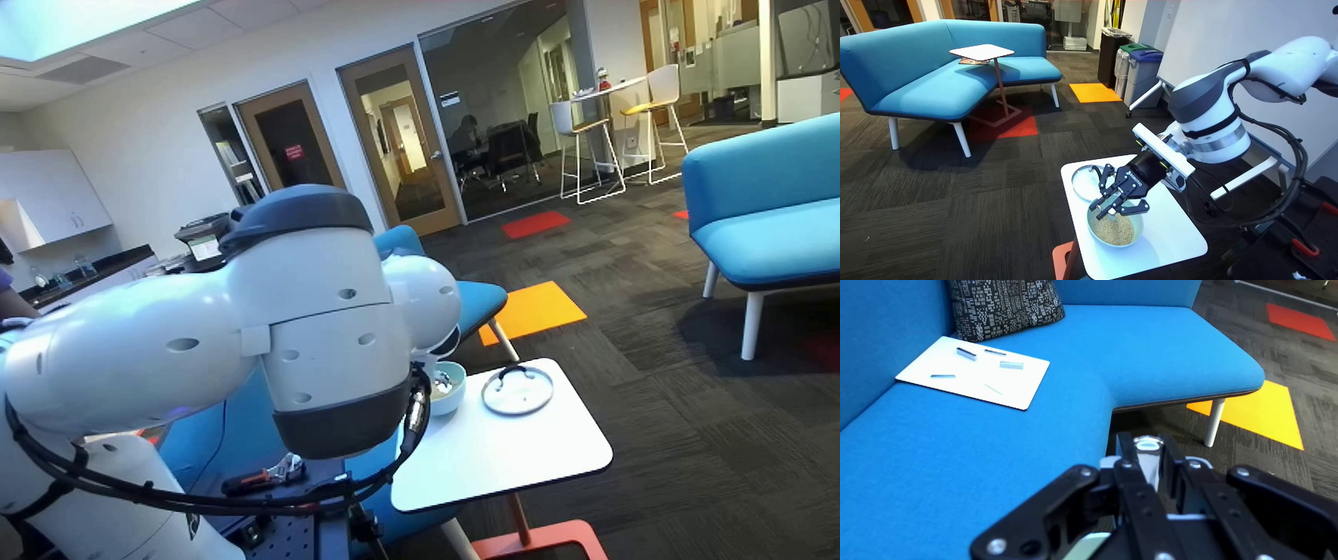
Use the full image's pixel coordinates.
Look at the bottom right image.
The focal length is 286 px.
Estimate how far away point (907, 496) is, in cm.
45.8
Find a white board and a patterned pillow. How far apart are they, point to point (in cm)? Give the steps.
White board: pixel (976, 384), depth ≈ 64.0 cm
Patterned pillow: pixel (1007, 307), depth ≈ 77.8 cm
Difference in the image plane ≈ 23.1 cm
Depth difference = 77.8 − 64.0 = 13.8 cm
Straight-line distance = √(difference in the image plane² + depth difference²) = √(23.1² + 13.8²) = 26.9 cm
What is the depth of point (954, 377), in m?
0.644
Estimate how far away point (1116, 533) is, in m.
0.090
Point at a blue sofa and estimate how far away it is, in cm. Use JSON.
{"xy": [1058, 436], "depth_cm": 59.9}
